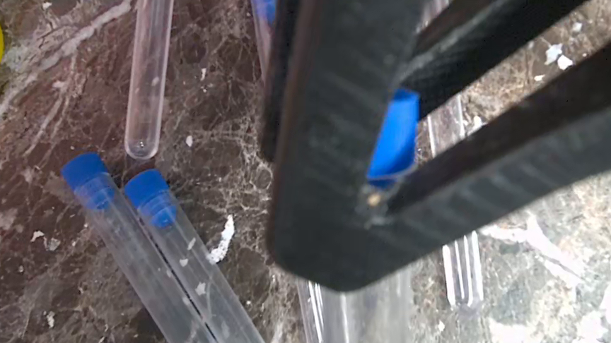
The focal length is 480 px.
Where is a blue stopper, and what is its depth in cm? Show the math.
Position in the image: (146, 189)
Edges: (136, 175), (172, 223)
Apparent size = sqrt((172 - 136)^2 + (223 - 175)^2) = 60 px
Physical size: about 2.3 cm
Depth = focal length * physical size / apparent size = 480 * 2.3 / 60 = 18.4 cm
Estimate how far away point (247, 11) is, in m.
0.219
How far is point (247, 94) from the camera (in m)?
0.214
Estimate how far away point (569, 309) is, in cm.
19.8
